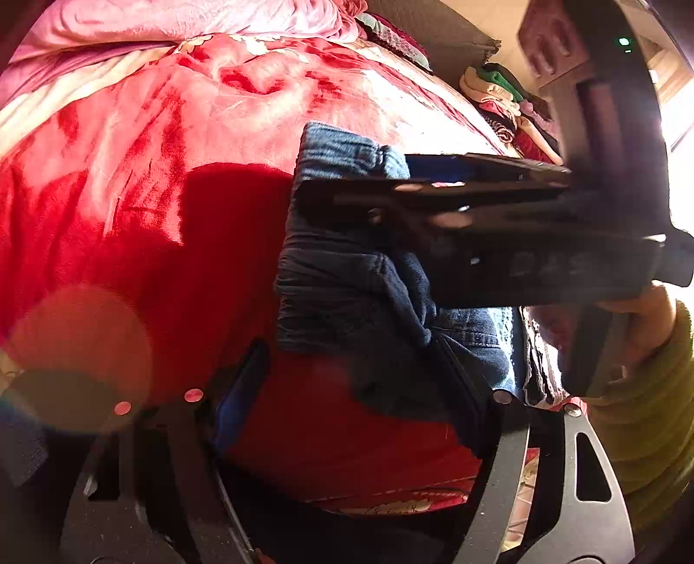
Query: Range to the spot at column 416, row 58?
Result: roughly 118.5 cm
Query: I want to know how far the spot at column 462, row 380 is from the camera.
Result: roughly 8.1 cm
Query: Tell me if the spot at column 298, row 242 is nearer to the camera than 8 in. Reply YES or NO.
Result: YES
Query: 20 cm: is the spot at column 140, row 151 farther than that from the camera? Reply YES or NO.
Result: NO
